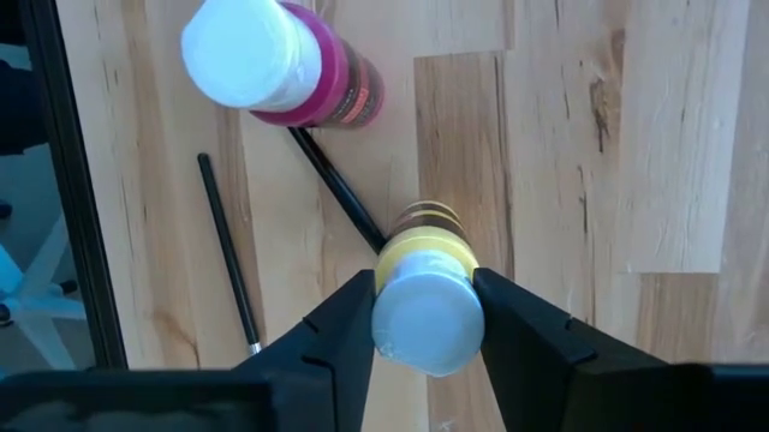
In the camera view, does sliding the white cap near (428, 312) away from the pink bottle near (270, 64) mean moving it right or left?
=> right
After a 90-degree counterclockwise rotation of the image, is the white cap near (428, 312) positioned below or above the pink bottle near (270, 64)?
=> above
